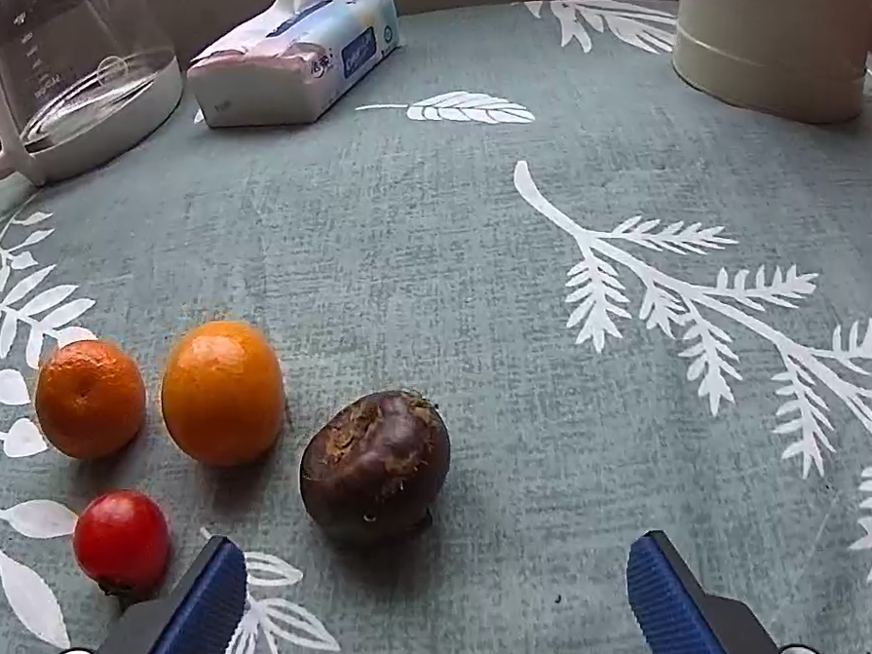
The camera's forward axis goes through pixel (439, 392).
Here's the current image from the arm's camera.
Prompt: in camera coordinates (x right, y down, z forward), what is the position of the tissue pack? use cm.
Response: (-8.9, -18.2, 30.4)

